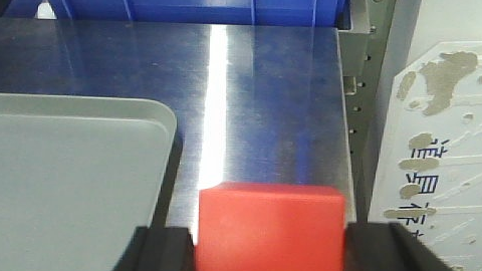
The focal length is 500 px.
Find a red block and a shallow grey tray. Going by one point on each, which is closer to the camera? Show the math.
Red block: at (270, 238), depth ≈ 10.8 cm
Shallow grey tray: at (53, 178), depth ≈ 37.1 cm
Depths: 10.8 < 37.1
Closer to the camera: red block
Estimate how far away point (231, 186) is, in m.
0.116
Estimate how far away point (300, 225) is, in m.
0.108
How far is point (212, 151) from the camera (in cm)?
40.3
